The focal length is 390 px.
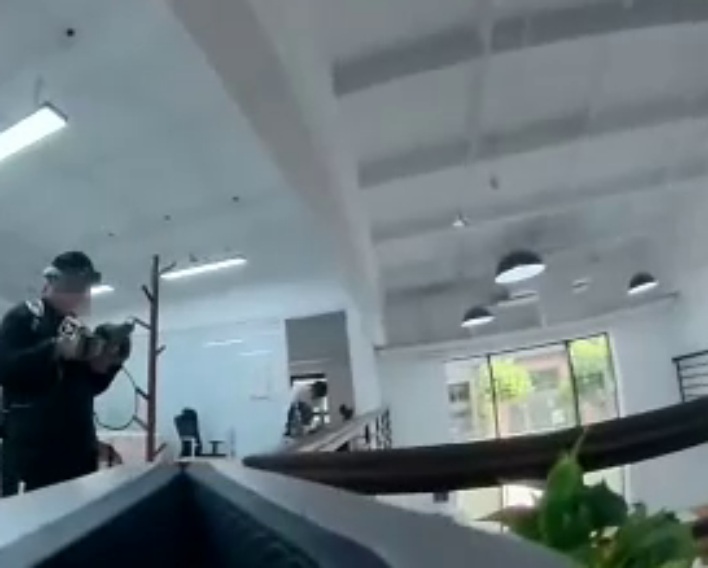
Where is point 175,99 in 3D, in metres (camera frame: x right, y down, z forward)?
(-1.460, -1.662, 3.017)

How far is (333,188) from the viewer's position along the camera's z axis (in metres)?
2.111

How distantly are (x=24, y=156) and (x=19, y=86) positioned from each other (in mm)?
1079

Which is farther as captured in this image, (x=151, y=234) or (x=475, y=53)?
(x=151, y=234)

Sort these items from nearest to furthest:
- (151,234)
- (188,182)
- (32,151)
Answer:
(32,151), (188,182), (151,234)

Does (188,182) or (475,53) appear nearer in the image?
(475,53)

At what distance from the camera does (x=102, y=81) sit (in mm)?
2537

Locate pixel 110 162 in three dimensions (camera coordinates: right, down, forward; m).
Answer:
(-2.488, -1.347, 3.497)

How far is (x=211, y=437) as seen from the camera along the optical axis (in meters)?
5.549

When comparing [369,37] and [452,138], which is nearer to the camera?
[369,37]

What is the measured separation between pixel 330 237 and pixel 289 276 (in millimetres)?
3438

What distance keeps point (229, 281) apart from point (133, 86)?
3.767 m

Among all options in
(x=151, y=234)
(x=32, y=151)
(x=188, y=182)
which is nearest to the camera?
(x=32, y=151)

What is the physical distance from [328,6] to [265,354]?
4608mm

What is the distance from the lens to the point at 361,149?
14.560 feet

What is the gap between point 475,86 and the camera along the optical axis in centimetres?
378.9

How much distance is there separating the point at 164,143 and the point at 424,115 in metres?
2.681

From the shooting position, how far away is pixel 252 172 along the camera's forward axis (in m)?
4.380

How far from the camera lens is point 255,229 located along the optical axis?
5.729 meters

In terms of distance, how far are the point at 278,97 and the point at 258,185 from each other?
347.4cm

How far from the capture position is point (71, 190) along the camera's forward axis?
12.285 feet

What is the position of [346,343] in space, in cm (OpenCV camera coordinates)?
(-9.4, 85.2, 582.7)

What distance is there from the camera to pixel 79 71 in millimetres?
2340
